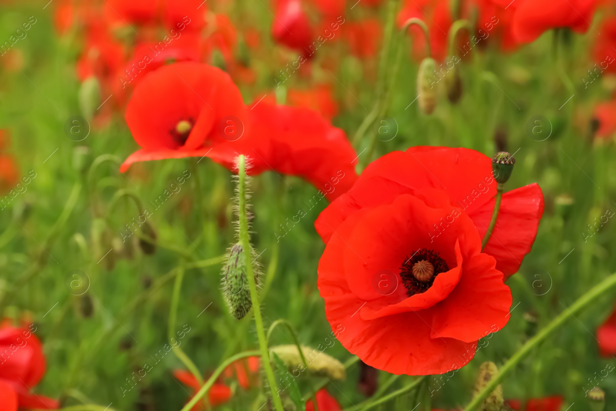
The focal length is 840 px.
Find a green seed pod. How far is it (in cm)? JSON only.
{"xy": [312, 361], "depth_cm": 26.5}
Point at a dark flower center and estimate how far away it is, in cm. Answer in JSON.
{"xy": [421, 270], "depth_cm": 25.2}
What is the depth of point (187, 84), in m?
0.285
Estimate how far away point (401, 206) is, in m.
0.241
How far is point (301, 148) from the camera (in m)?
0.292
